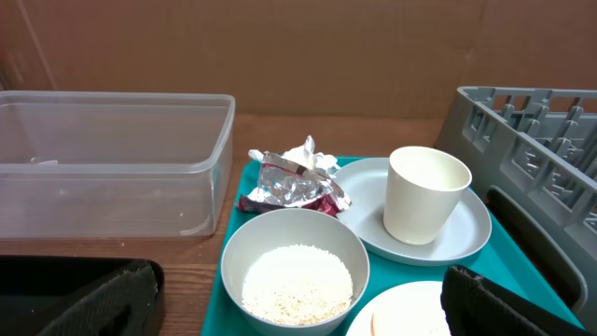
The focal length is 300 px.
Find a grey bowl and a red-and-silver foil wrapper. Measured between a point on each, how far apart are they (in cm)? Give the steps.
Grey bowl: pixel (286, 227), depth ≈ 30.2 cm
Red-and-silver foil wrapper: pixel (293, 187), depth ≈ 34.3 cm
Difference in the image plane ≈ 3.8 cm
Depth difference = 34.3 - 30.2 = 4.1 cm
Total distance = sqrt(difference in the image plane^2 + depth difference^2) = sqrt(3.8^2 + 4.1^2) = 5.6 cm
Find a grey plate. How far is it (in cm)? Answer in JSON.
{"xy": [463, 237], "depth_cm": 33.5}
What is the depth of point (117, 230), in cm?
31.4
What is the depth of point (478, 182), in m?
0.406
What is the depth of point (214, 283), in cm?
26.7
